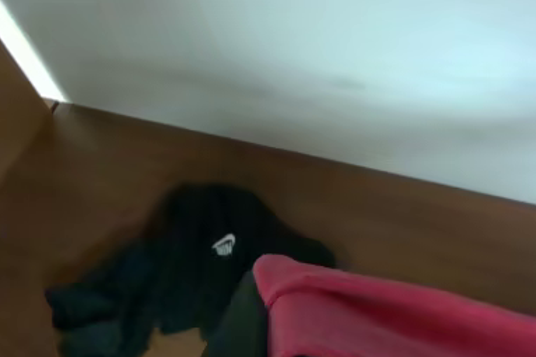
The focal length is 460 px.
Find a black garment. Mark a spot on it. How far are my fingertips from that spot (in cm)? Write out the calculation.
Where the fingertips would meet: at (272, 293), depth ≈ 9.5 cm
Black garment: at (161, 286), depth ≈ 57.1 cm
Ahead = object depth - fingertip depth = 57.1 - 9.5 = 47.6 cm
Right of the fingertips ≈ -14.4 cm
Down from the fingertips ≈ 16.0 cm
Distance = sqrt(ahead^2 + right^2 + down^2) = sqrt(47.6^2 + (-14.4)^2 + 16.0^2) = 52.2 cm
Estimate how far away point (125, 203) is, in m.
0.67
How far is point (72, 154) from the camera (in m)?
0.74
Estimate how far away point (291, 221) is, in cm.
63.0
